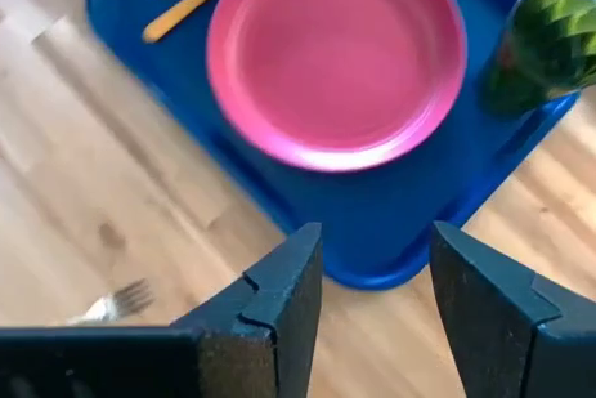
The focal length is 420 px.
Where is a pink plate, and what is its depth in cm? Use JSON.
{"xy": [337, 35], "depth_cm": 44.2}
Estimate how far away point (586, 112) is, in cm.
44.4
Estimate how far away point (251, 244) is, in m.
0.410
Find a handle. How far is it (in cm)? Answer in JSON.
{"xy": [160, 26], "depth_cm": 44.0}
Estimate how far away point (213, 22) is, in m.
0.410
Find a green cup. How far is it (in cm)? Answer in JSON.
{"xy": [552, 57], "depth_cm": 34.7}
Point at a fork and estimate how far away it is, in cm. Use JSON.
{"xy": [122, 303], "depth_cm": 39.5}
